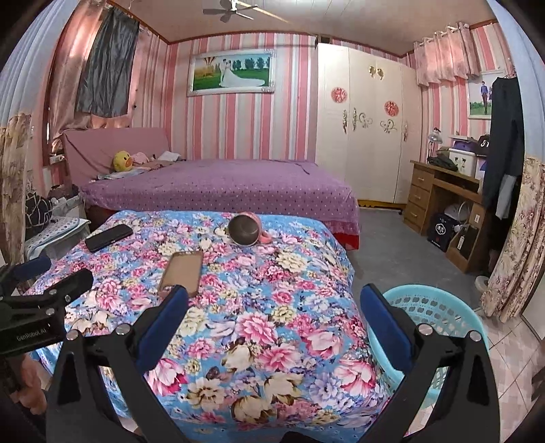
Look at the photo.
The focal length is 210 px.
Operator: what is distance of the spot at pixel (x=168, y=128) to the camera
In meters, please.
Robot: roughly 2.781 meters
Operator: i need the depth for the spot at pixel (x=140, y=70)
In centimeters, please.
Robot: roughly 167.4 centimeters
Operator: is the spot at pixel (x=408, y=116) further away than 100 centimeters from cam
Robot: yes
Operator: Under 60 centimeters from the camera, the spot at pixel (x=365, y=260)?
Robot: no
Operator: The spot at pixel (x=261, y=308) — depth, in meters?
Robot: roughly 0.306 meters
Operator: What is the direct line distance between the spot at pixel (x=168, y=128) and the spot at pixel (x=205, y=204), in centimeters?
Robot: roughly 247.0 centimeters
